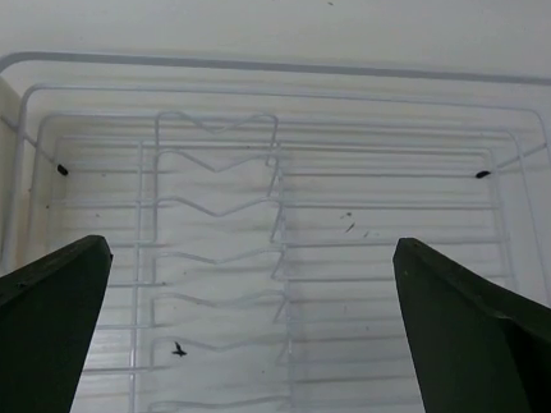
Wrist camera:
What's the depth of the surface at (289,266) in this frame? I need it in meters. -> I'd say 0.396 m.
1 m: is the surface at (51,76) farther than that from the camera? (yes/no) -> No.
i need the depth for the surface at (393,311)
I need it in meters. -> Close to 0.401 m.
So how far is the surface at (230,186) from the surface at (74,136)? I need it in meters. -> Somewhere around 0.129 m.
